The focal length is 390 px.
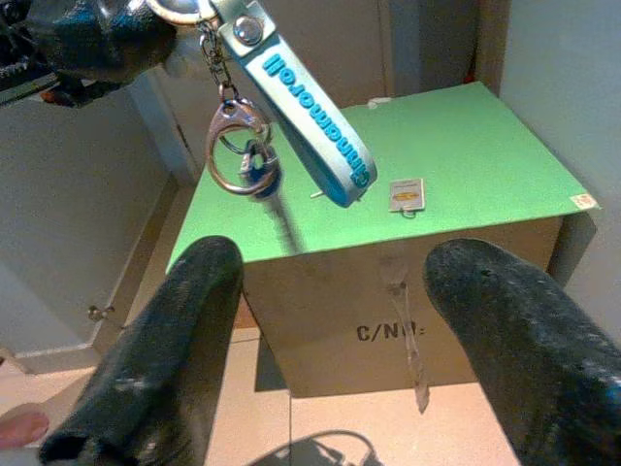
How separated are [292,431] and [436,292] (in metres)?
0.855

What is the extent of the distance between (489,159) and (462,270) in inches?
23.46

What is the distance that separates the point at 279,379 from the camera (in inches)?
36.71

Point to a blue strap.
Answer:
(306, 102)

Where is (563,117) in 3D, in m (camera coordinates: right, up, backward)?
(0.362, 0.159, -0.558)

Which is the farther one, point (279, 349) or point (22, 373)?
point (22, 373)

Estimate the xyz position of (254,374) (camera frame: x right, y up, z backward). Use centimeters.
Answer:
(-13.6, -35.5, -95.8)

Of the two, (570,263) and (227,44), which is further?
(570,263)

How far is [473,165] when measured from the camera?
24.17 inches

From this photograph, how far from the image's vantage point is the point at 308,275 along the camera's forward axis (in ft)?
2.019

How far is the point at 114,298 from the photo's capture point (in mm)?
1221

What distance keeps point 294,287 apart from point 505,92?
530 mm

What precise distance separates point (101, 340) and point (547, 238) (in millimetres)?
1157

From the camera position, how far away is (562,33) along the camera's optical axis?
20.97 inches

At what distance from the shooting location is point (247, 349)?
101.3 centimetres

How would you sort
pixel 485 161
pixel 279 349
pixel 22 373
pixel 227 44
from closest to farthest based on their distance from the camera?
pixel 227 44 → pixel 485 161 → pixel 279 349 → pixel 22 373

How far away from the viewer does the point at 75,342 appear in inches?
42.65

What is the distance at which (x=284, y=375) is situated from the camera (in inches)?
32.69
